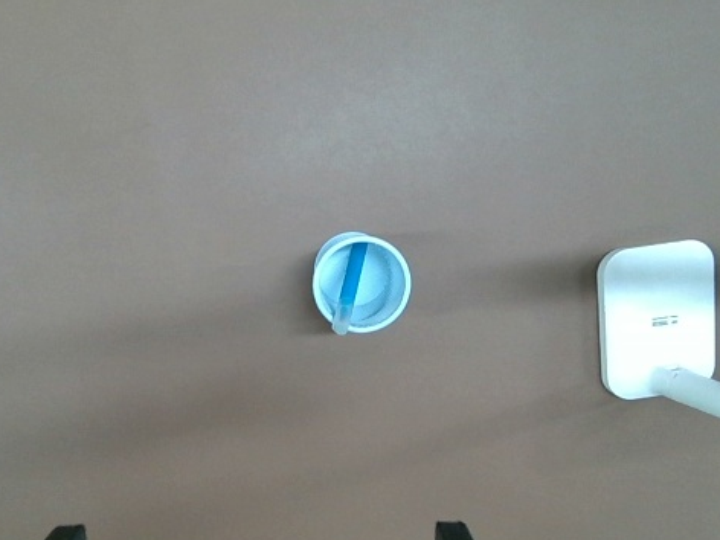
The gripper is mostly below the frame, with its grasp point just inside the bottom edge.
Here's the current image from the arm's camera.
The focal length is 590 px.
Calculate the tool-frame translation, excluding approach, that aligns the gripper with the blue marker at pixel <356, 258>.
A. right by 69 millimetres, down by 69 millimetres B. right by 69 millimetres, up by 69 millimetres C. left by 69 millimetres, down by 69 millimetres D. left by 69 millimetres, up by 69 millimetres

B. right by 69 millimetres, up by 69 millimetres

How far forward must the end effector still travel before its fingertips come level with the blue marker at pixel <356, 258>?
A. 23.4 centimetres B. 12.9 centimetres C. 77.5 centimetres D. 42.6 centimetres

D. 42.6 centimetres

